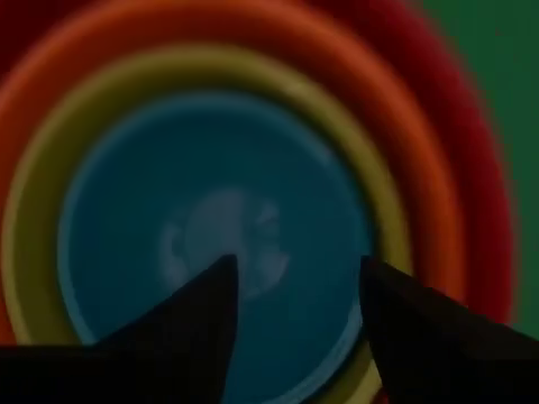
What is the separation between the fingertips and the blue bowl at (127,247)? 12.4 cm
